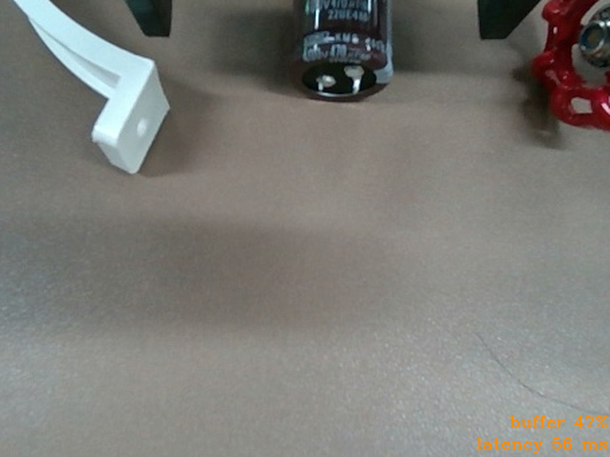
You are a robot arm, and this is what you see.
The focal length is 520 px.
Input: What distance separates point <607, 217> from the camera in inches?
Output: 6.4
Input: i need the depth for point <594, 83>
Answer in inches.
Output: 5.8
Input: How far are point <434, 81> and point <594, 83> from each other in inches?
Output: 1.8
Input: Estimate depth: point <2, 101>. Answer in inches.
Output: 6.2
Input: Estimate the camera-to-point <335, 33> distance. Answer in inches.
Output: 5.5
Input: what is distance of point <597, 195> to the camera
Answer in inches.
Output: 6.4
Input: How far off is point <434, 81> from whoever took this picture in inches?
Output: 6.6
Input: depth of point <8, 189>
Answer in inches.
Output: 6.0
